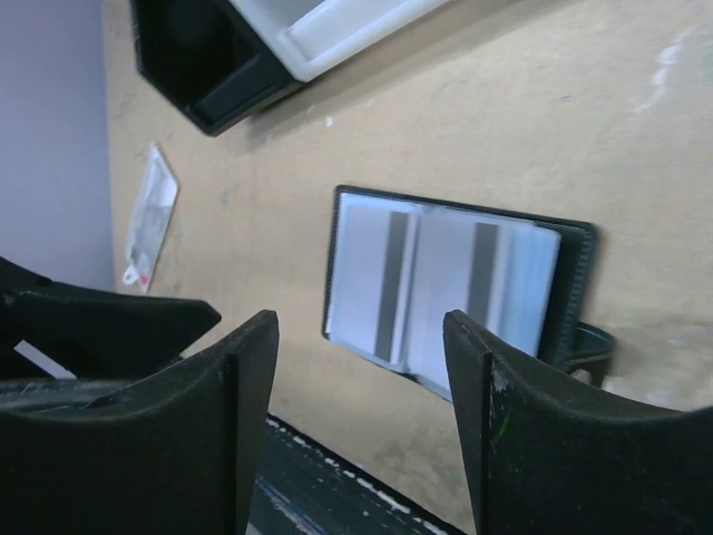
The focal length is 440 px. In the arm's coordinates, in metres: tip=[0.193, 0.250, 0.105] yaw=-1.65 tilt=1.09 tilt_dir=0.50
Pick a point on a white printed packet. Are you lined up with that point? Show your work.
White printed packet: at (152, 211)
Where the gripper would land if it went straight down: (485, 300)
Offset right in the picture: about -0.428 m
Offset up in the picture: about 0.070 m
Picture right, in the arm's axes = (cos(yaw), sin(yaw)) = (cos(-1.65), sin(-1.65)) = (-0.079, -0.997)
Picture up, in the arm's axes = (-sin(yaw), cos(yaw)) = (0.997, -0.079)
Move = offset right * picture right + offset up * picture up = -0.428 * (-0.079, -0.997) + 0.070 * (0.997, -0.079) = (0.104, 0.421) m
New position = tip + move = (0.193, 0.250) + (0.104, 0.421) = (0.297, 0.671) m
Distance to move = sqrt(0.104^2 + 0.421^2) = 0.434 m
Lined up (within 0.02 m)? 0.434 >= 0.02, so no
